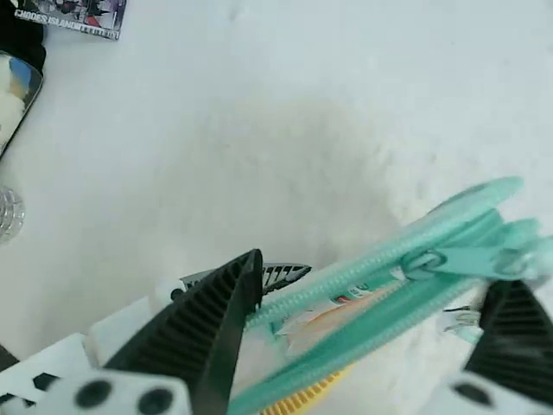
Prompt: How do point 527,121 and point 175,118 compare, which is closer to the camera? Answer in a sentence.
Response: Of point 527,121 and point 175,118, the camera is closer to point 527,121.

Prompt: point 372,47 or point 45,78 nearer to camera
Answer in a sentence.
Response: In this photo, of point 372,47 and point 45,78, the one closer to the camera is point 372,47.

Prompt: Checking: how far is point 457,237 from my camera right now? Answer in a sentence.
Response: The z-distance from the camera to point 457,237 is 119 mm.

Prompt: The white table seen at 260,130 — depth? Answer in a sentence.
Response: The z-distance from the camera to the white table seen at 260,130 is 358 mm.

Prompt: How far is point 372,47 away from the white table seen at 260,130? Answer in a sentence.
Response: Measured point to point, point 372,47 and the white table seen at 260,130 are 123 mm apart.

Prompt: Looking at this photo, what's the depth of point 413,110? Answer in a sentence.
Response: Along the camera's viewing axis, point 413,110 is 328 mm out.

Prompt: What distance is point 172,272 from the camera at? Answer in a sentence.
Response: The distance from the camera to point 172,272 is 351 mm.

